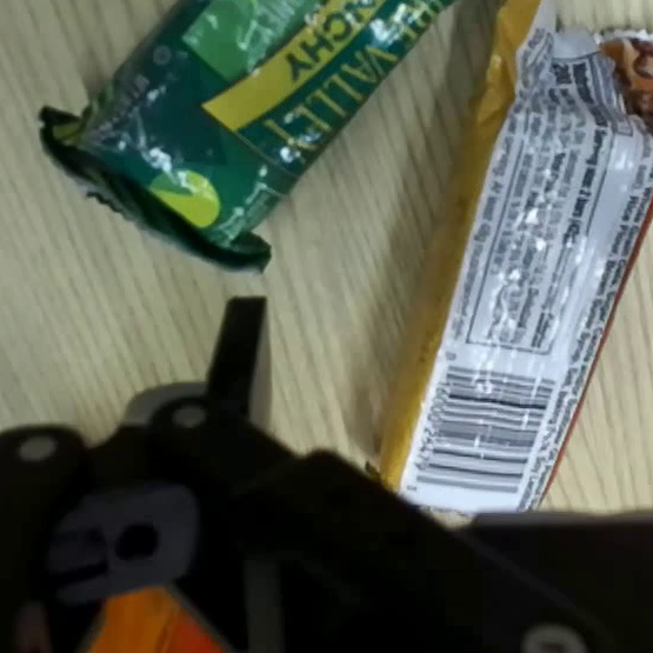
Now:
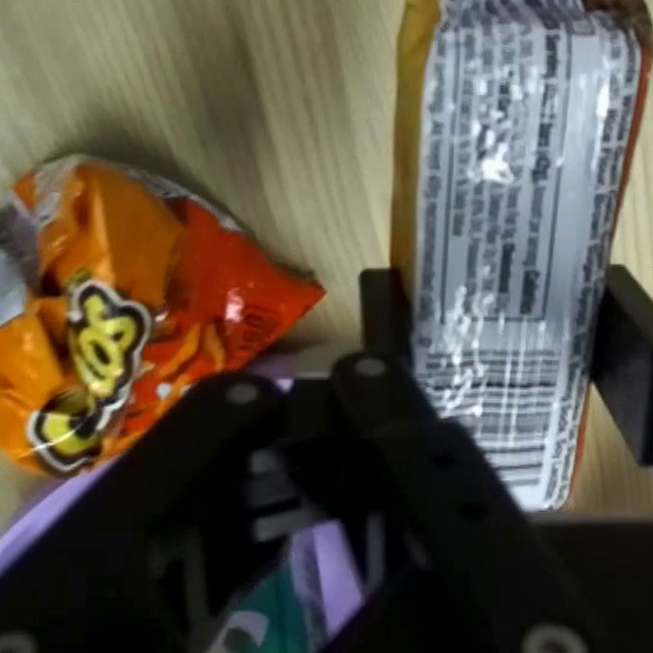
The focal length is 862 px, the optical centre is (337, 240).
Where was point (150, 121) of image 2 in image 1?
hidden
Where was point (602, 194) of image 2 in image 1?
moved
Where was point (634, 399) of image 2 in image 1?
on the gripper
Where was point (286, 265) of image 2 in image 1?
hidden
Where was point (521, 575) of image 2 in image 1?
on the gripper
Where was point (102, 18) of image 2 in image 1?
[94, 337]
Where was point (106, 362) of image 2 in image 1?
out of view
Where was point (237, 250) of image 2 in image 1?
hidden
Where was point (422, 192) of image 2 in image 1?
moved
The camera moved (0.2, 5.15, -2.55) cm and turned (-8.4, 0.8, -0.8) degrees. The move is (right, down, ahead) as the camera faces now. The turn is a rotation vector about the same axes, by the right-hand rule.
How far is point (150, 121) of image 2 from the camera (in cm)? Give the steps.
Match in image 1: hidden, so can't triangulate
Depth ≈ 24.6 cm
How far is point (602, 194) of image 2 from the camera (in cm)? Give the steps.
Match in image 1: it moved, so can't triangulate
Depth ≈ 14.3 cm
